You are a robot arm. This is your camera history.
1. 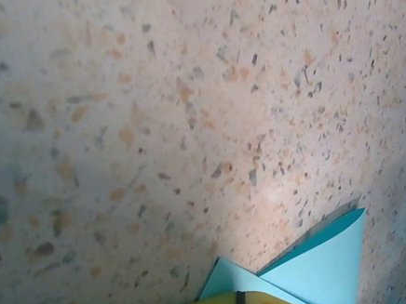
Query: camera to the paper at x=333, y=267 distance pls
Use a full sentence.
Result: From the viewpoint of this photo, the paper at x=333, y=267 is 12.1 cm away.
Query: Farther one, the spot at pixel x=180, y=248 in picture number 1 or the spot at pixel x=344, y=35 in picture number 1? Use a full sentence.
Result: Checking the spot at pixel x=180, y=248 in picture number 1 against the spot at pixel x=344, y=35 in picture number 1, the farther from the camera turns out to be the spot at pixel x=344, y=35 in picture number 1.
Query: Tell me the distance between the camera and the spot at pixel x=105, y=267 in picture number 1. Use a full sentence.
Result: The spot at pixel x=105, y=267 in picture number 1 lies at roughly 6.7 cm from the camera.
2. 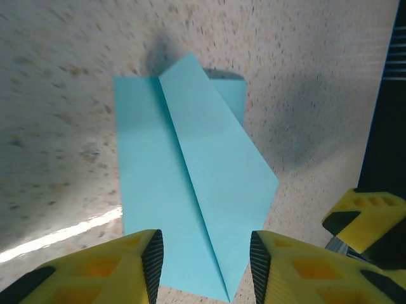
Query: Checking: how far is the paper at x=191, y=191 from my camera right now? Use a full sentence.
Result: The paper at x=191, y=191 appears at a camera distance of 15.8 cm.
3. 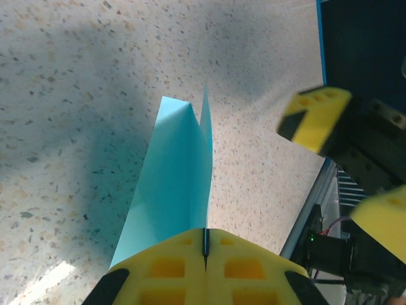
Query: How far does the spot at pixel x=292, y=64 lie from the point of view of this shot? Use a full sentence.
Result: The distance from the camera to the spot at pixel x=292, y=64 comes out to 39.4 cm.
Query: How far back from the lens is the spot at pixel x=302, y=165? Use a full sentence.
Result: The distance between the lens and the spot at pixel x=302, y=165 is 44.7 cm.
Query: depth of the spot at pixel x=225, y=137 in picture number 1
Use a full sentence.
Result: The estimated depth of the spot at pixel x=225, y=137 in picture number 1 from the camera is 8.0 cm.
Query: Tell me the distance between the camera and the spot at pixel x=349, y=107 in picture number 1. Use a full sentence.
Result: The spot at pixel x=349, y=107 in picture number 1 sits 11.2 cm from the camera.
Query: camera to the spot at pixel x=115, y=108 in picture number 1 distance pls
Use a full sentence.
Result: The spot at pixel x=115, y=108 in picture number 1 sits 6.3 cm from the camera.
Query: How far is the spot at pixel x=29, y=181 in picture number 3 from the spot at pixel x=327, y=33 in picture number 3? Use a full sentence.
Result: The distance separating the spot at pixel x=29, y=181 in picture number 3 and the spot at pixel x=327, y=33 in picture number 3 is roughly 64.7 cm.
